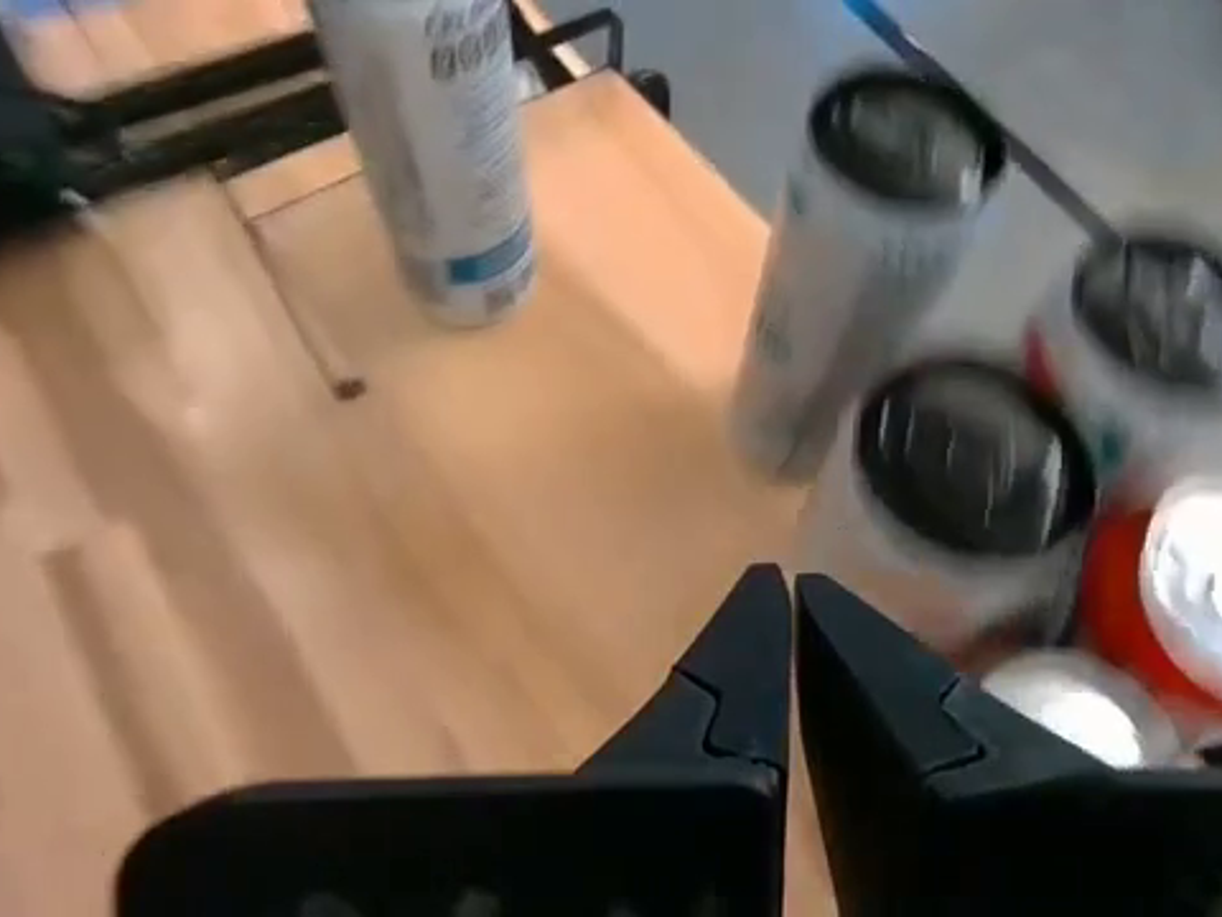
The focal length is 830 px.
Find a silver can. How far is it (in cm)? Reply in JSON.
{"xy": [894, 182], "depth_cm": 20.9}
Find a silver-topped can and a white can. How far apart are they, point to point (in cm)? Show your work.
Silver-topped can: pixel (1154, 332), depth ≈ 19.6 cm
White can: pixel (418, 52), depth ≈ 23.5 cm
Difference across the image ≈ 20.9 cm
Depth difference = 23.5 − 19.6 = 3.9 cm
Straight-line distance = √(difference across the image² + depth difference²) = √(20.9² + 3.9²) = 21.3 cm
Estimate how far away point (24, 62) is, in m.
0.576
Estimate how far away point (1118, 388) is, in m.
0.194
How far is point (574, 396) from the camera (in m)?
0.346
